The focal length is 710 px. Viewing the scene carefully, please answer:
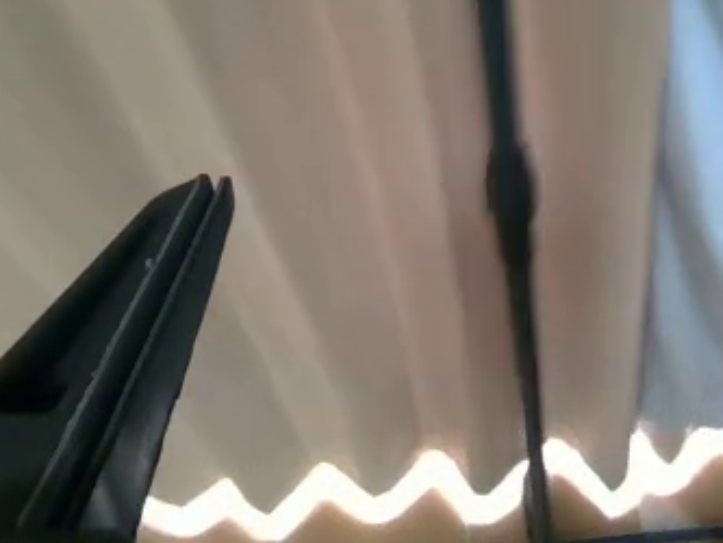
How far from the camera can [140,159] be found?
73.5cm

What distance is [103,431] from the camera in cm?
10.9

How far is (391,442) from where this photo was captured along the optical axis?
1.142m

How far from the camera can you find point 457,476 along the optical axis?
1228 mm

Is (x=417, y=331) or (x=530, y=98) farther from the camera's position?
(x=417, y=331)

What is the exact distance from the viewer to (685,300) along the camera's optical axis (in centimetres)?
68.5

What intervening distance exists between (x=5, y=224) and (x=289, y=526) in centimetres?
74.9

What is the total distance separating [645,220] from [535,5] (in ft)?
0.750

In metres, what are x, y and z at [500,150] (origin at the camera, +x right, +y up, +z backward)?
(0.085, 0.074, -0.425)

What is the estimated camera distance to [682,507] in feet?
3.479

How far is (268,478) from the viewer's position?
1.271 m

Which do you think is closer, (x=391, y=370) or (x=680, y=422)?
(x=680, y=422)

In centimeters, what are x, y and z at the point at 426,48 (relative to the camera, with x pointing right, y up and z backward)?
(5.4, 18.5, -57.6)

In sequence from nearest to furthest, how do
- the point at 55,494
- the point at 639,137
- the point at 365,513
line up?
the point at 55,494
the point at 639,137
the point at 365,513

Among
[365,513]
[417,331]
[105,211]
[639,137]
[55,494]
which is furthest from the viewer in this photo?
[365,513]

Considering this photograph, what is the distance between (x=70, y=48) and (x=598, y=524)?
0.967 meters

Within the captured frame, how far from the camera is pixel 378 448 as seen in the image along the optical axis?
1.135m

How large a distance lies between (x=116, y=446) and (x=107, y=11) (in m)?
0.546

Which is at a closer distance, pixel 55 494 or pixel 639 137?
pixel 55 494

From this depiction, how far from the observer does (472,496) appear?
120.6cm

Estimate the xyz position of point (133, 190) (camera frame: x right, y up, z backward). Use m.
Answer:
(-0.233, 0.086, -0.757)

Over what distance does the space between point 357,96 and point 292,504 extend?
2.803 feet

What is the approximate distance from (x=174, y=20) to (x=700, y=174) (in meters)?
0.430
